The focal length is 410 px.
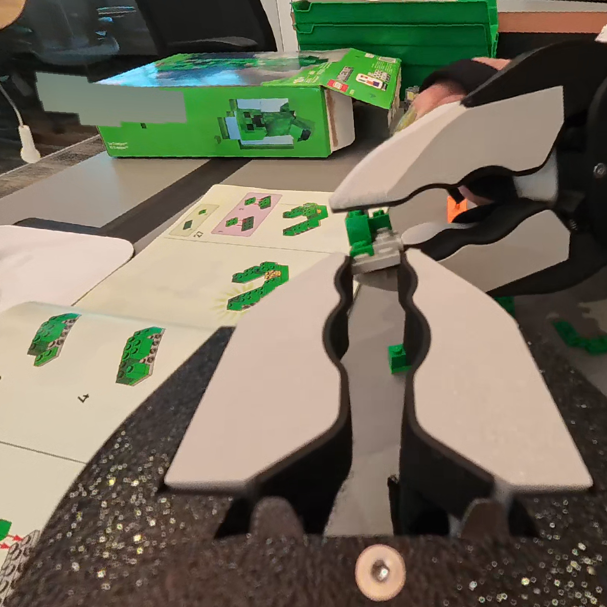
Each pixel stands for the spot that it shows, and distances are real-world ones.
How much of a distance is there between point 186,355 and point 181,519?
0.515ft

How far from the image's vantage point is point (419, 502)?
164mm

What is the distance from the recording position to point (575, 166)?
0.147 meters

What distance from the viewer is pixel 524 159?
13.7cm

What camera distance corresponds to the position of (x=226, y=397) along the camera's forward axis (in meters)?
0.082

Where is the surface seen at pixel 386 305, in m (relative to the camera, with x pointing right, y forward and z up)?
(0.056, 0.260, -0.001)

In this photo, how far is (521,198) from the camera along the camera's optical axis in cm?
16.7

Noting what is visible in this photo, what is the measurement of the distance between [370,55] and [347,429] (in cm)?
60.1

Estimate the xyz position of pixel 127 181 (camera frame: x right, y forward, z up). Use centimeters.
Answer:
(-17.6, 46.6, 12.9)

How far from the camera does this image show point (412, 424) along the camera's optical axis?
0.234 feet

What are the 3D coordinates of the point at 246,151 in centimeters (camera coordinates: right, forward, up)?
(-5.7, 47.3, 17.2)

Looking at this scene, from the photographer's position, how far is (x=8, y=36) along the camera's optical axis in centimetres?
299.3

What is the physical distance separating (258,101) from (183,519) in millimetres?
442

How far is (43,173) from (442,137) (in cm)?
277.6

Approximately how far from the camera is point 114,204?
425 mm

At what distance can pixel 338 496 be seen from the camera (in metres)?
0.175

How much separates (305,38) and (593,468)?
693 mm

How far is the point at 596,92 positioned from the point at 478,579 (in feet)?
0.545
